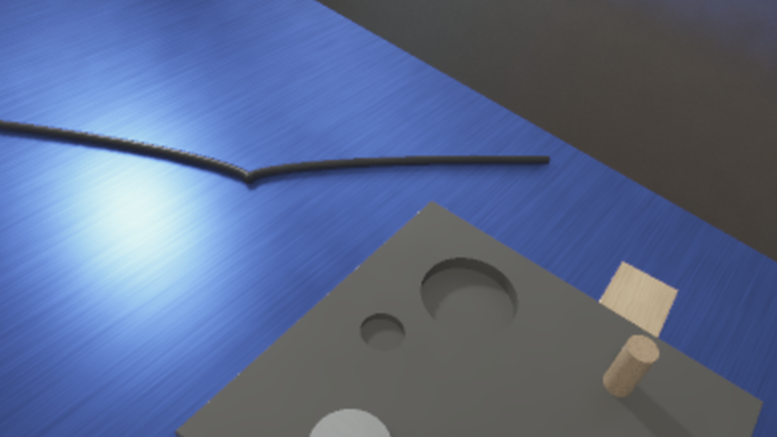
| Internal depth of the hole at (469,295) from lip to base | 0.9 cm |
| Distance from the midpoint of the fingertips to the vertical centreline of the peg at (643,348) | 17.0 cm |
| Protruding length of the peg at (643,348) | 3.0 cm |
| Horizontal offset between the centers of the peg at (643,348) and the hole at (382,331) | 11.5 cm |
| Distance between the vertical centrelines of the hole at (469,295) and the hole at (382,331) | 5.1 cm |
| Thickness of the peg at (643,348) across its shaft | 1.4 cm |
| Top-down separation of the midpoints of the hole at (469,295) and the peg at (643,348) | 8.3 cm |
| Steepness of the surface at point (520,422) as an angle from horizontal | 0° |
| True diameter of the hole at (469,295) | 5.1 cm |
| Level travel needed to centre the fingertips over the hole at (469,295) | 18.0 cm |
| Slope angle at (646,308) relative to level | 0° |
